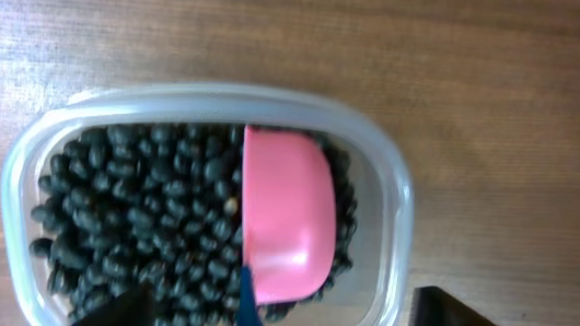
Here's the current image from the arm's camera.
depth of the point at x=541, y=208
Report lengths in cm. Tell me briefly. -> Somewhere near 21.1 cm.
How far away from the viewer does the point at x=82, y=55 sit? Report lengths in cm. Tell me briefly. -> That's 19.6 cm.
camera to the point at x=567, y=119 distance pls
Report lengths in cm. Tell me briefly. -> Around 20.1 cm.
